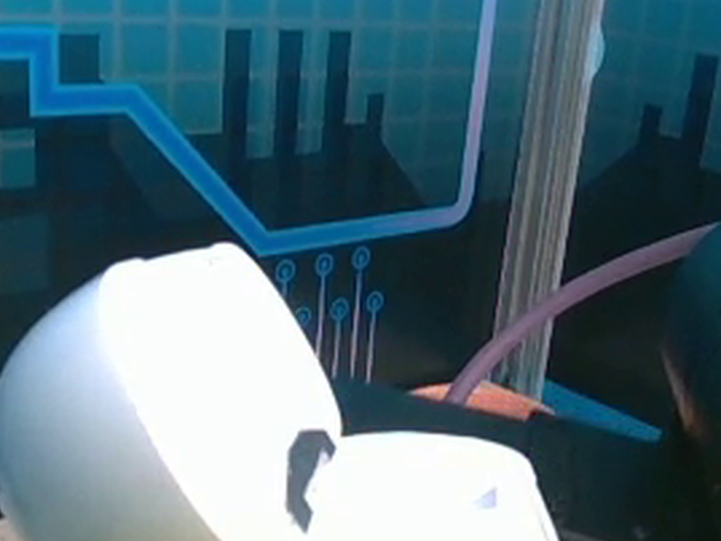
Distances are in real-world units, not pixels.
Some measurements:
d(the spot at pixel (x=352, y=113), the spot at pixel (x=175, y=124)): 14.8 cm.
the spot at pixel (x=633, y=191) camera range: 85.4 cm.
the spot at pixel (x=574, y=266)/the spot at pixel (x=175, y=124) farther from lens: The spot at pixel (x=574, y=266).
